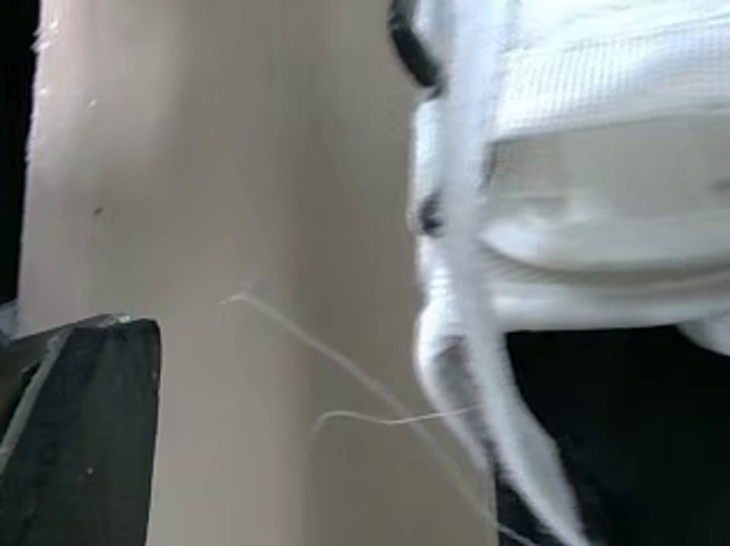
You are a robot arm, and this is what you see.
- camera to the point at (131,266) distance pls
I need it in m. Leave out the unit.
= 0.200
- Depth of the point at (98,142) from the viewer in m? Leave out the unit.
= 0.222
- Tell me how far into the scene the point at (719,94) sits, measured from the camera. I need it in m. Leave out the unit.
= 0.132
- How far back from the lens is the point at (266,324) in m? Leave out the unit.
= 0.177
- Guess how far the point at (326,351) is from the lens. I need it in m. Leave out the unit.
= 0.168
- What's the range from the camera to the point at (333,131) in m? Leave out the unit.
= 0.189
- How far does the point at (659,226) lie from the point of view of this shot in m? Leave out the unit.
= 0.134
